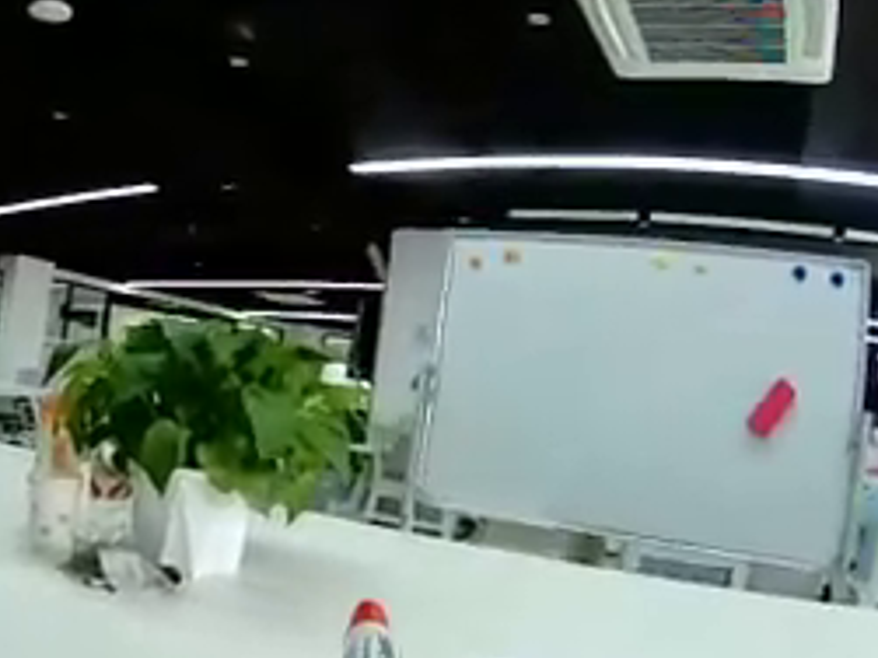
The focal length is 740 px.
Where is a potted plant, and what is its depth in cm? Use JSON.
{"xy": [222, 418], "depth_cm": 76.9}
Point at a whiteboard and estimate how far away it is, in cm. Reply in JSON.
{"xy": [610, 369], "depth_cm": 138.5}
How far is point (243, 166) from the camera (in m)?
4.816
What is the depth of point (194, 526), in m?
0.818
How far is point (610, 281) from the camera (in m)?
1.390
